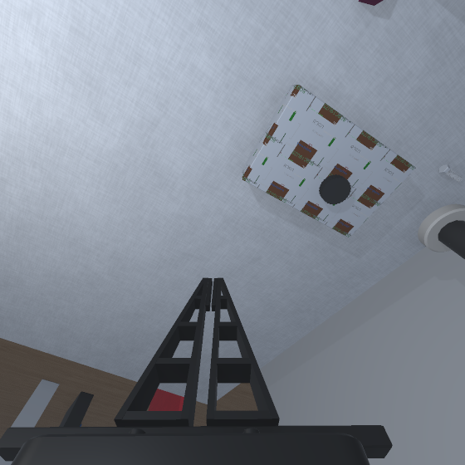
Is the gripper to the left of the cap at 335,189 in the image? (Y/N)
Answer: Y
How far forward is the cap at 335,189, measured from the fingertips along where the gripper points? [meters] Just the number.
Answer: 0.199
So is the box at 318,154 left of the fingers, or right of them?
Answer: right
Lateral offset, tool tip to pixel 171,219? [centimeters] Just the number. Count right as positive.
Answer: -9.5
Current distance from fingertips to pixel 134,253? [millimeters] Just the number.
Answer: 359
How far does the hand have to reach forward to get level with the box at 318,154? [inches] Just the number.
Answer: 8.3
